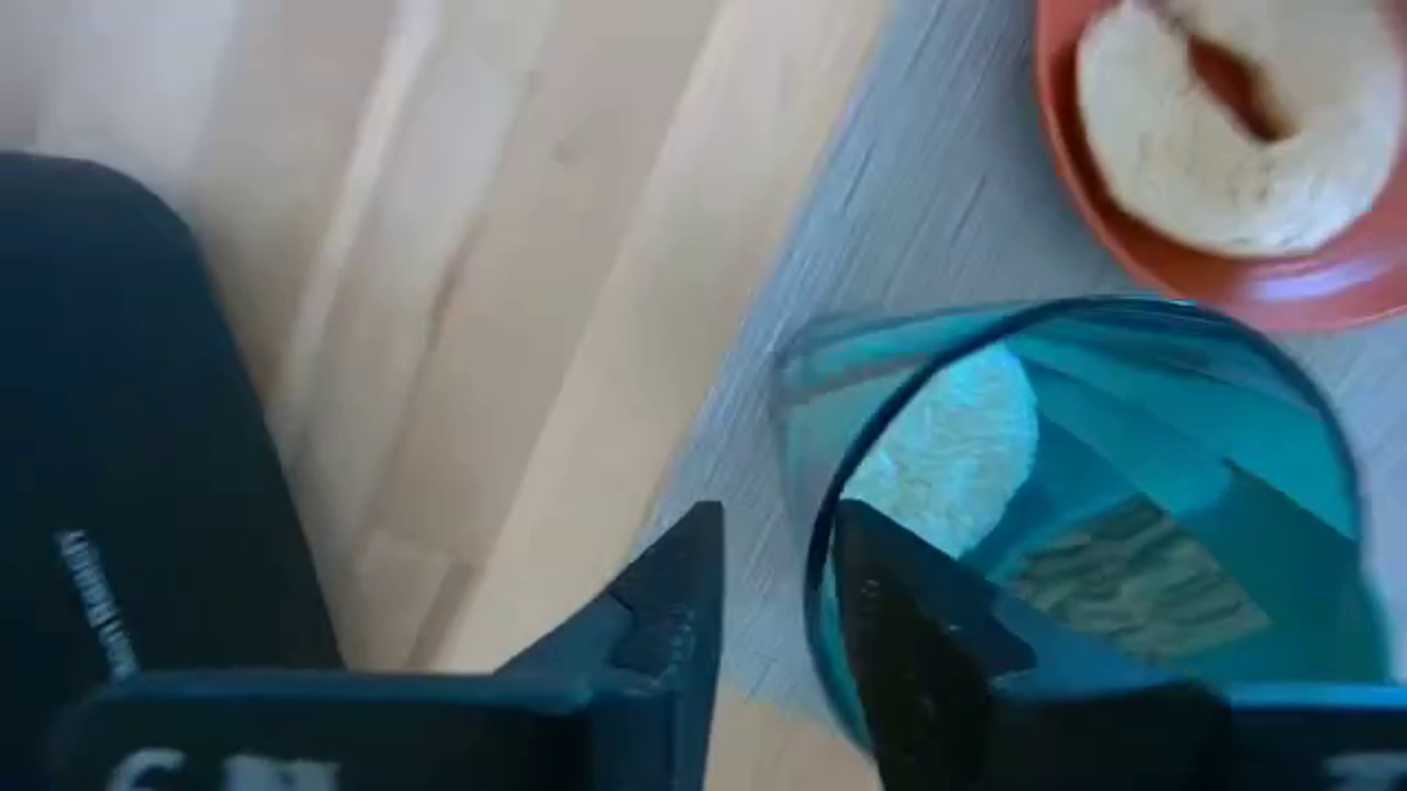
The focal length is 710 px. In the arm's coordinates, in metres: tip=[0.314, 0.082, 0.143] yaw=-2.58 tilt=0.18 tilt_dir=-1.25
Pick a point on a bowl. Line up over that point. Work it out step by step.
Bowl: at (1331, 288)
Spot straight below the gripper: (721, 382)
Gap right in the picture ≈ 0.209 m
Gap up in the picture ≈ 0.033 m
Picture right, in the arm's axes = (cos(yaw), sin(yaw)) = (cos(-2.58), sin(-2.58)) = (-0.846, -0.533)
Picture up, in the arm's axes = (-sin(yaw), cos(yaw)) = (0.533, -0.846)
Move = gap right * picture right + gap up * picture up = 0.209 * (-0.846, -0.533) + 0.033 * (0.533, -0.846) = (-0.159, -0.139) m
Target = tip + move = (0.314, 0.082) + (-0.159, -0.139) = (0.155, -0.057) m
Distance to move = sqrt((-0.159)^2 + (-0.139)^2) = 0.211 m
Lined up before the move (within 0.02 m)? 0.211 >= 0.02, so no
